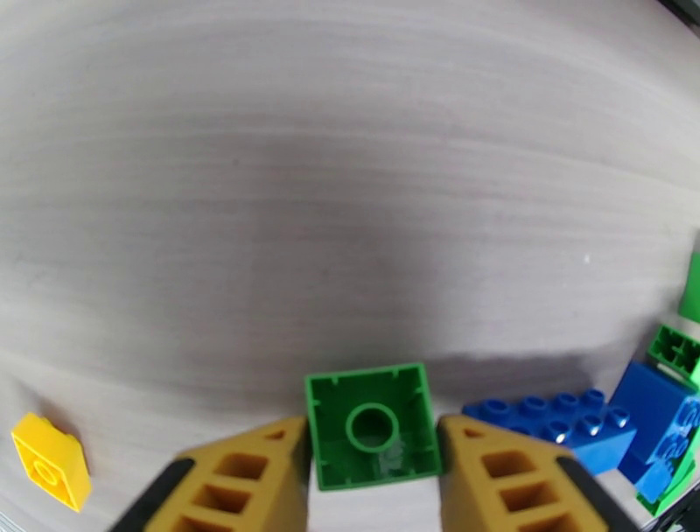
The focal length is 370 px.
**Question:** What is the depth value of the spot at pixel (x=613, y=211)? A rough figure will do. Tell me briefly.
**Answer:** About 106 millimeters.

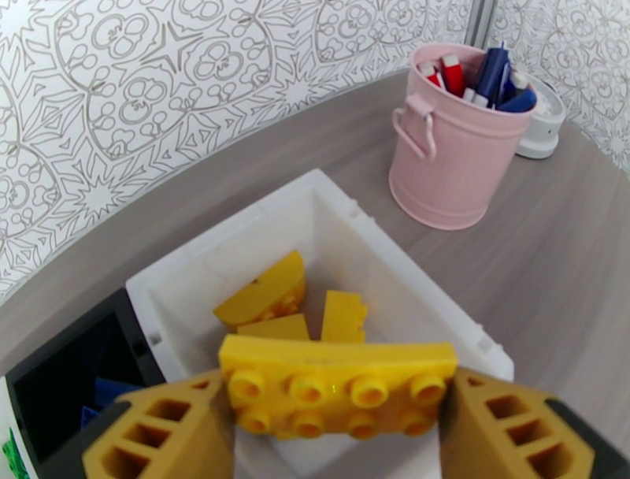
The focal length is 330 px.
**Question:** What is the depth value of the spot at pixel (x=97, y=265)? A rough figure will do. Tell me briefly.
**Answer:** About 226 millimeters.

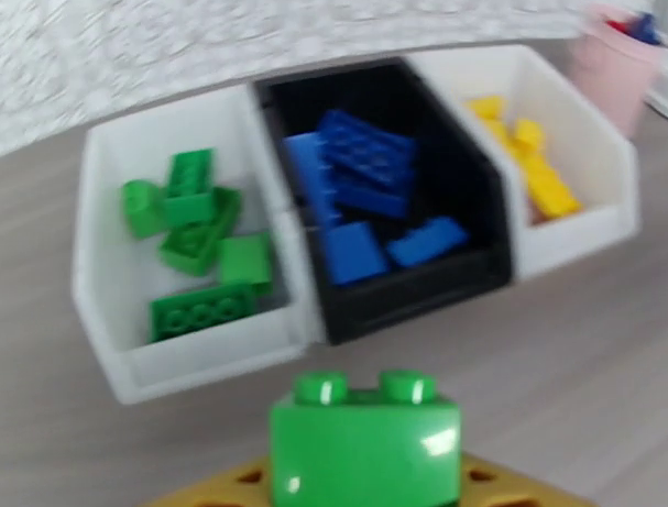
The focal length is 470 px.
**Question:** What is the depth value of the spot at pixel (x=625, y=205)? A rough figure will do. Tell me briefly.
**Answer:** About 280 millimeters.

